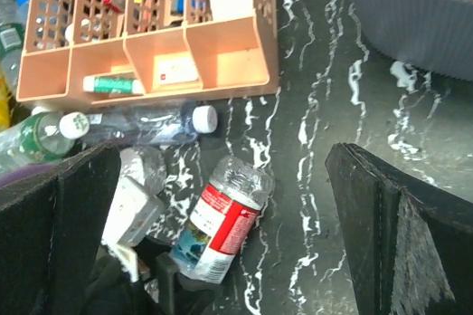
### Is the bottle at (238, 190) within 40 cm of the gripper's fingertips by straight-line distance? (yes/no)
yes

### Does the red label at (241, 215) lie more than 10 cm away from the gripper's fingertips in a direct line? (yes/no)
yes

